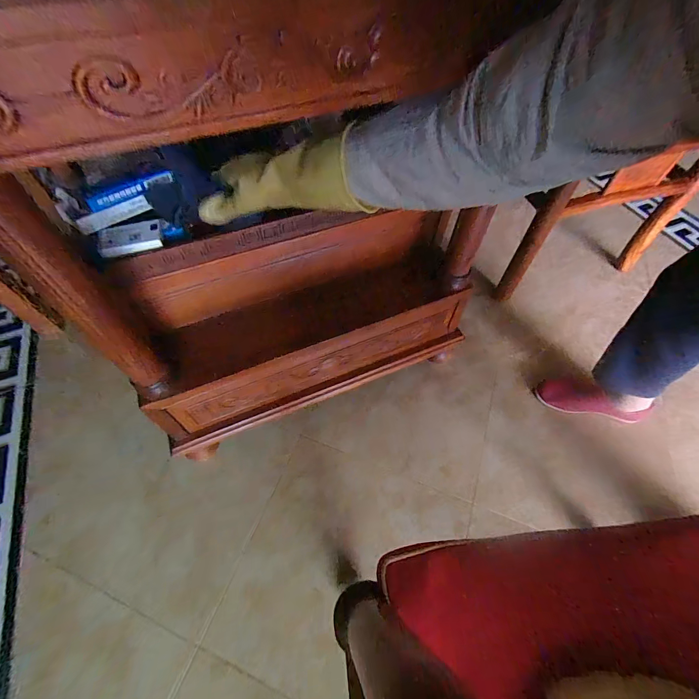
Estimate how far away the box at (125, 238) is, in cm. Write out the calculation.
Opposite edges: (96, 246), (161, 233)
Real size ≈ 9.6 cm
Size in the image = √((161 − 96)² + (246 − 233)²) = 66 px
Focal length ≈ 340 px
Depth = focal length × real size ÷ size in the image = 340 × 9.6 ÷ 66 = 49.5 cm
